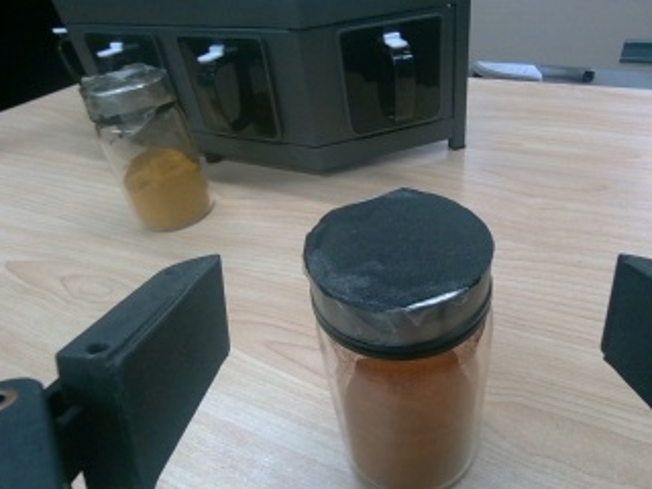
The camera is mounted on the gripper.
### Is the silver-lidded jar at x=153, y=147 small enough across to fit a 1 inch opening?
Nope

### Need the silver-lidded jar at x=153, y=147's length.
~4.4 inches

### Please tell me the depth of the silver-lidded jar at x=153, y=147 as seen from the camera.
~11.4 inches

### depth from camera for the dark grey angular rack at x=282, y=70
~12.8 inches

